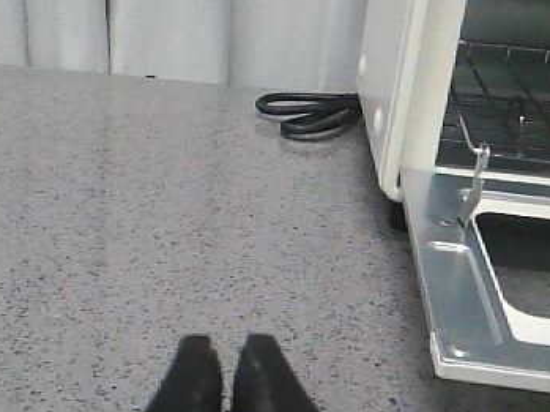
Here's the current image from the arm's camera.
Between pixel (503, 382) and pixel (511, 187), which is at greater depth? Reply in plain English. Pixel (511, 187) lies farther out.
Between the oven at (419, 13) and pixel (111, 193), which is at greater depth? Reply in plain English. Pixel (111, 193) lies farther out.
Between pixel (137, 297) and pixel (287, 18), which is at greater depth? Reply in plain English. Pixel (287, 18) lies farther out.
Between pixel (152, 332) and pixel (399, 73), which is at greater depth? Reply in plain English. Pixel (399, 73) lies farther out.
